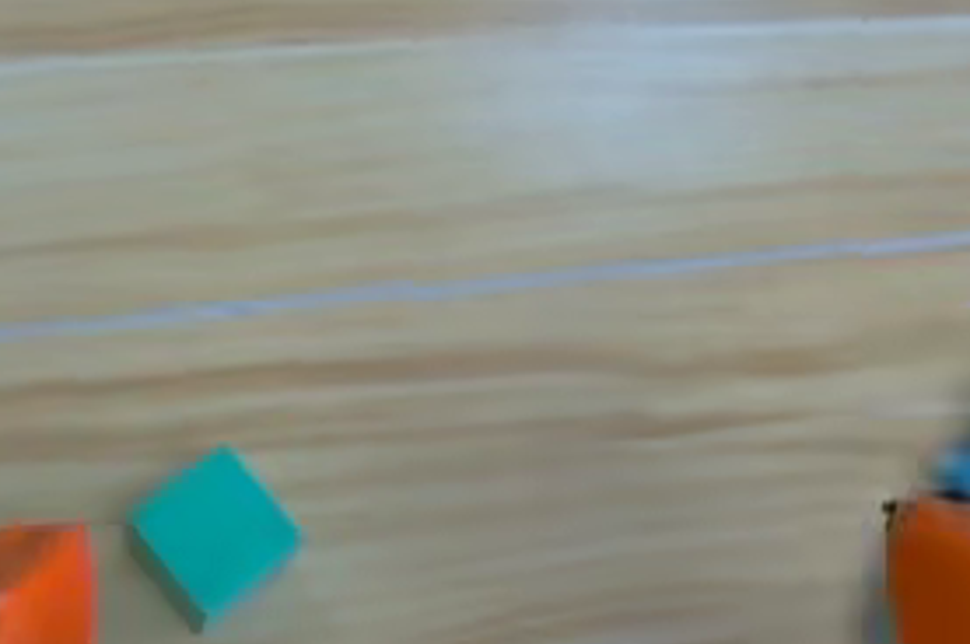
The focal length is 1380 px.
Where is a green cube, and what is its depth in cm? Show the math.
Location: (215, 530)
Edge pixels: (158, 579), (266, 490)
Size in pixels = sqrt((266 - 158)^2 + (579 - 490)^2) = 140 px
Real size ≈ 4.4 cm
Depth = focal length * real size / size in pixels = 1380 * 4.4 / 140 = 43.4 cm
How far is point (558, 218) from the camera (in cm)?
52.5
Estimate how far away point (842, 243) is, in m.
0.548
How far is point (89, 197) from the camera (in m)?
0.490
